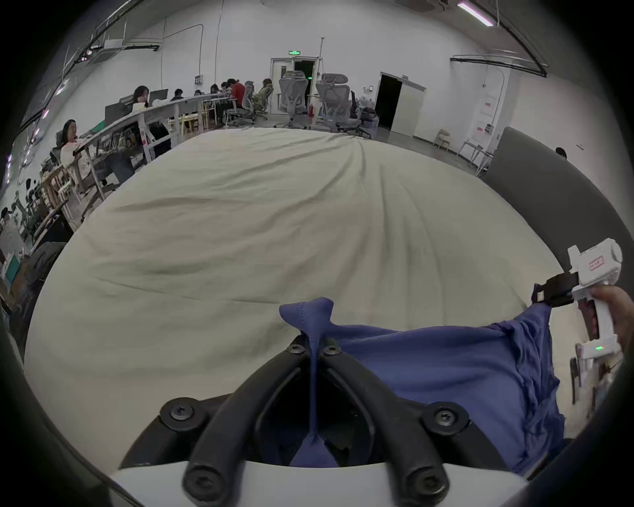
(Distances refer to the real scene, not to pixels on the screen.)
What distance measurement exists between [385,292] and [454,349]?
0.117m

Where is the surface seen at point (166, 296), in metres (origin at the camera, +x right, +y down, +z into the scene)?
(-0.192, 0.053, 0.187)

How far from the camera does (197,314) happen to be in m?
0.182

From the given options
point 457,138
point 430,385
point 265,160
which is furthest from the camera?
point 457,138

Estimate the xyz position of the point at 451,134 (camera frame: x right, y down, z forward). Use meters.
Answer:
(5.243, -4.703, 5.106)

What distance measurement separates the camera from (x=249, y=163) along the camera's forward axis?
0.471m

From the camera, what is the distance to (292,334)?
0.610 ft

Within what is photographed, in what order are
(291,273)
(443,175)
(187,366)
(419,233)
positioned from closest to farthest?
(187,366) → (291,273) → (419,233) → (443,175)

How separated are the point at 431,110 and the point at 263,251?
8020 millimetres

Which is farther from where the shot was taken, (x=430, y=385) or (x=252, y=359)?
(x=252, y=359)

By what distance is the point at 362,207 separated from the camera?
0.369 metres

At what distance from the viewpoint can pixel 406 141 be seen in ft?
14.812

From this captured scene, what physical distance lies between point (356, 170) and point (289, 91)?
132.58 inches

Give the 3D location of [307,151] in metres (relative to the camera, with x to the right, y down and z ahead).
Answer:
(-0.032, -0.361, 0.594)

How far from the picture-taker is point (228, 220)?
296 mm

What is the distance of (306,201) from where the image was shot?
357 millimetres

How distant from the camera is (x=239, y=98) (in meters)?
2.890

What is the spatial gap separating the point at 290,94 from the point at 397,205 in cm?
354.3

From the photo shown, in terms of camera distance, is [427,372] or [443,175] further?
[443,175]

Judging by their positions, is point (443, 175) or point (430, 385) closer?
point (430, 385)

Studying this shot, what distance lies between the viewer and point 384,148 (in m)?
0.842

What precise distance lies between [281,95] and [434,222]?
4.002 m

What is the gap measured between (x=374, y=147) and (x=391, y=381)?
3.173ft
